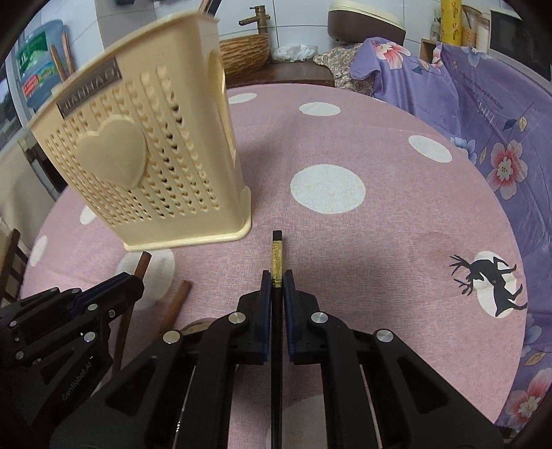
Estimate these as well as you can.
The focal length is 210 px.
lens-to-pixel (134, 142) distance	3.5 inches
pixel (148, 239) distance from viewpoint	6.3 inches
farther-by pixel (308, 129) vs pixel (245, 393)	6.8 inches
